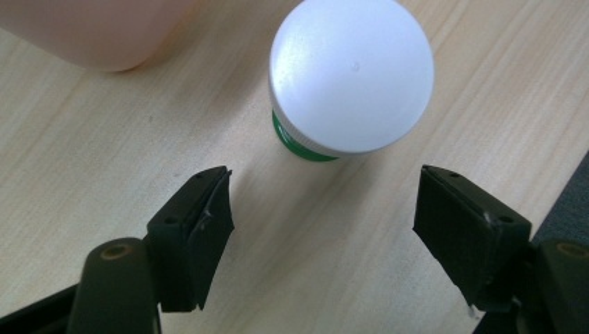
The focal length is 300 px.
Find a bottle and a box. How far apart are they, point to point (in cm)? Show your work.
Bottle: at (350, 77), depth ≈ 7.1 cm
Box: at (89, 28), depth ≈ 8.6 cm
Gap across the image ≈ 7.4 cm
Depth gap = 8.6 − 7.1 = 1.5 cm
Straight-line distance = √(gap across the image² + depth gap²) = √(7.4² + 1.5²) = 7.6 cm
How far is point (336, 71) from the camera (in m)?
0.071
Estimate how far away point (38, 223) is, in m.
0.115
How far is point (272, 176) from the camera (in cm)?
12.3
